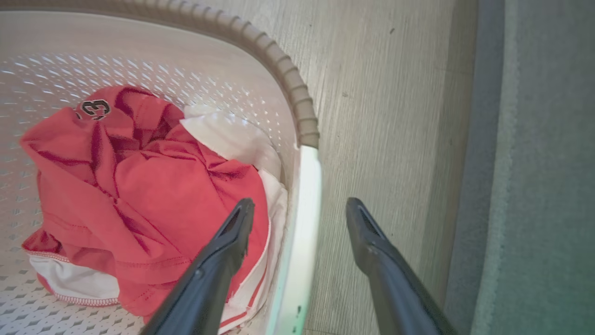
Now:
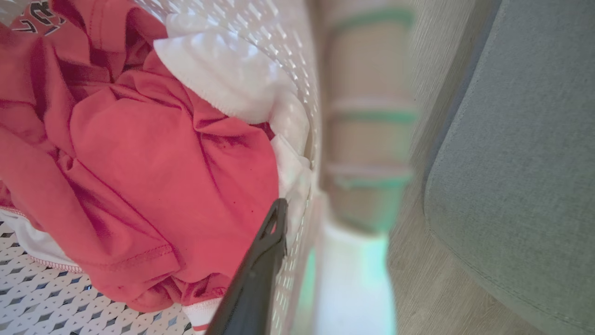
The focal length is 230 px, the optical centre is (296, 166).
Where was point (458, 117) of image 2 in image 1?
[497, 256]
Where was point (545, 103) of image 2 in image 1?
out of view
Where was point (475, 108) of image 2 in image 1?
[531, 243]
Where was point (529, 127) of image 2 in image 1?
out of view
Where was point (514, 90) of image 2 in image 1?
out of view
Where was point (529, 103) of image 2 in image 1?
out of view
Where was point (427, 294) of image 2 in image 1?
out of view
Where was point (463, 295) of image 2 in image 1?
out of view
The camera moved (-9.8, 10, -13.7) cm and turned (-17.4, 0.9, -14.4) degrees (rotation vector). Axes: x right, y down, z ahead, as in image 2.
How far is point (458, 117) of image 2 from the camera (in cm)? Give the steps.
In image 1: (497, 256)
Lens distortion: small
Without the rotation = (497, 256) rotated by (17.4, -0.9, 14.4) degrees = (455, 223)
Parallax in y = 223 - 117 = 106 px
Pixels from centre = 223 - 166 = 57 px
Depth = (focal length * move down - pixels from centre * move ahead) / parallax = (230 * 10 - 57 * (-13.7)) / 106 = (2300 - (-780.9)) / 106 = 3080.9 / 106 = 29.1 cm
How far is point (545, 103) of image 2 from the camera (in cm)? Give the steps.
In image 1: out of view, so can't triangulate
Depth by eye: about 18.7 cm
